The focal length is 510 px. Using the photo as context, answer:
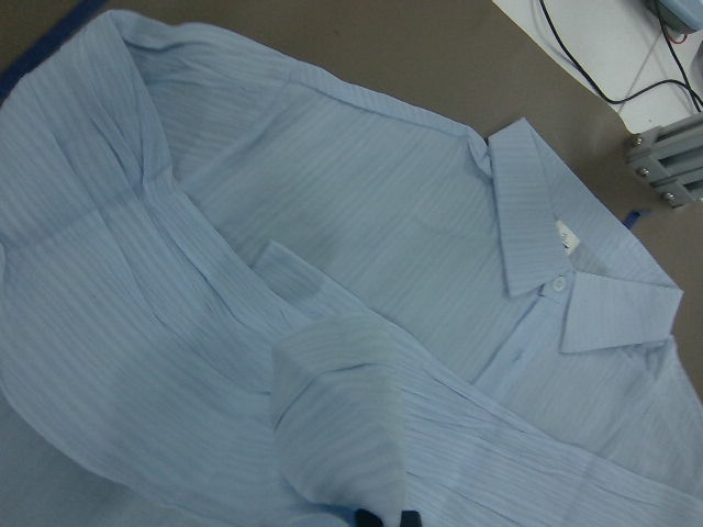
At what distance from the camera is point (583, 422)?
38.3cm

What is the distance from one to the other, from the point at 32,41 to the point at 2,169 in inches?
3.19

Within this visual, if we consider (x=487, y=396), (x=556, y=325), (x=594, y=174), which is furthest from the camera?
(x=594, y=174)

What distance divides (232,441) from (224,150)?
0.171m

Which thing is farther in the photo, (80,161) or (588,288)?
(588,288)

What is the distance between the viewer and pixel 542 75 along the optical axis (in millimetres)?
411

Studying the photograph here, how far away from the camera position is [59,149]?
27.2 cm

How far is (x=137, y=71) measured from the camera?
0.968 feet

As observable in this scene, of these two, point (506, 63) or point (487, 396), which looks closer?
point (487, 396)

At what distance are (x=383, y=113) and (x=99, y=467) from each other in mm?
274

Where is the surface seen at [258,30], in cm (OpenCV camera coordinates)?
(-6.1, -15.4, 33.2)

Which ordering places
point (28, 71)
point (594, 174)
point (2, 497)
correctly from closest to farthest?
point (2, 497), point (28, 71), point (594, 174)

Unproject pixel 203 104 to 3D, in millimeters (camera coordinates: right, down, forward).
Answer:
(-91, -99, 313)

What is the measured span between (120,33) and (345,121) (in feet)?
0.473

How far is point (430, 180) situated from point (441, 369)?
5.19 inches

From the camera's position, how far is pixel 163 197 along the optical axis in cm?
29.6

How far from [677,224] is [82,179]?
458 millimetres

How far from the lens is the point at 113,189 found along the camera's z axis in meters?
0.282

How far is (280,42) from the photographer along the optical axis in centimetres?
33.7

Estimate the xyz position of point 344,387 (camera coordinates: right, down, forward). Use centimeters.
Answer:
(-0.3, 4.6, 19.3)

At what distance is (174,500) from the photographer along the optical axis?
0.883 ft

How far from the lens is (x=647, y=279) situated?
42.0 centimetres

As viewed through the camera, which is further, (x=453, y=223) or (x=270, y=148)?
(x=453, y=223)
